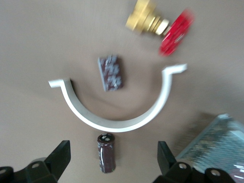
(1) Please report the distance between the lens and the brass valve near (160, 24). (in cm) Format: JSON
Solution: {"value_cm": 17.4}
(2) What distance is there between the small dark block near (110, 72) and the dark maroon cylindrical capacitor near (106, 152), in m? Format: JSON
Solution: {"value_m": 0.135}
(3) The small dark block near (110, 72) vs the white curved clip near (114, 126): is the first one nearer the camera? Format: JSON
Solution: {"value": true}
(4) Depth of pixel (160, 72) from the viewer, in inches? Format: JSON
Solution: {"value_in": 8.5}
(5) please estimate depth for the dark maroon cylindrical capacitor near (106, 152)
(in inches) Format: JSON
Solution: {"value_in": 9.6}
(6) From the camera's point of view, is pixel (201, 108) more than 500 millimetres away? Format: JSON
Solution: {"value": false}
